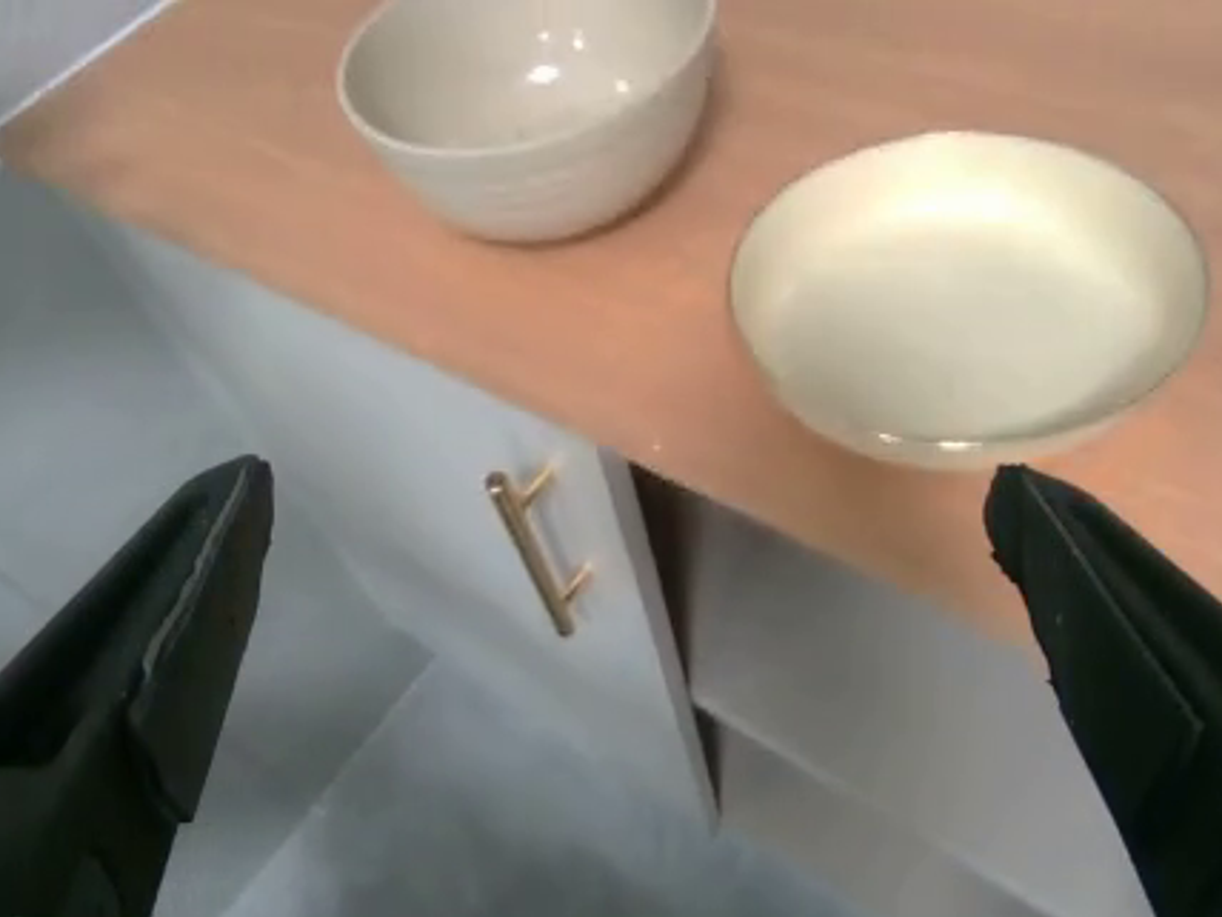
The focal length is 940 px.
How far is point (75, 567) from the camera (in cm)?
71.8
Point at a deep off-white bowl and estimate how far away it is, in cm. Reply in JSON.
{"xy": [526, 104], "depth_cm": 39.6}
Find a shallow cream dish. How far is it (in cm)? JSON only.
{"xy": [972, 287], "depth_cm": 30.1}
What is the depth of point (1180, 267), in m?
0.272
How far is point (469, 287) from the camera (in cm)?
33.4
